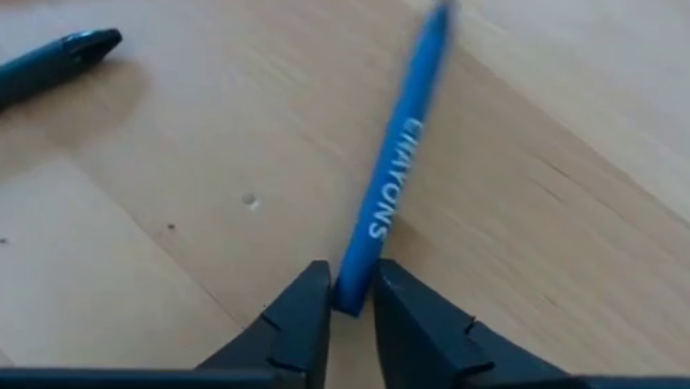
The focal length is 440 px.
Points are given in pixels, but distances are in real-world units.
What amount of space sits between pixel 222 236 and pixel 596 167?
0.097 m

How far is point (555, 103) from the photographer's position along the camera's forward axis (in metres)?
0.120

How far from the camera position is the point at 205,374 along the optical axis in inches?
1.39

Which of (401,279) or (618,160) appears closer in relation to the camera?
(401,279)

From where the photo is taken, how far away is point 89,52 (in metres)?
0.111

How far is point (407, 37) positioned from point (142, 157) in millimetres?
77

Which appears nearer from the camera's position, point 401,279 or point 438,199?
point 401,279

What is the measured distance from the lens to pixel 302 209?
11.2cm

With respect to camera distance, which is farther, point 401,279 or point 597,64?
point 597,64

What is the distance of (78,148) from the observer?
11.1cm

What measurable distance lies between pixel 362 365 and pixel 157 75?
92mm

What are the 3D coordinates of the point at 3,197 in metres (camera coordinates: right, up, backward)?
(-0.089, -0.001, -0.108)

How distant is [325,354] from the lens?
0.249 feet

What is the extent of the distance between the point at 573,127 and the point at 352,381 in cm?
8.6

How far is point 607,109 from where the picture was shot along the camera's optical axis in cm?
12.0

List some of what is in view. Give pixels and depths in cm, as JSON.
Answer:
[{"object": "blue crayon", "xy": [398, 163], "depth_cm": 10.6}]

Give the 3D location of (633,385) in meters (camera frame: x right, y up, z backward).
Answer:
(0.023, -0.015, -0.036)

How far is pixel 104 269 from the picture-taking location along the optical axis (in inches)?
4.19
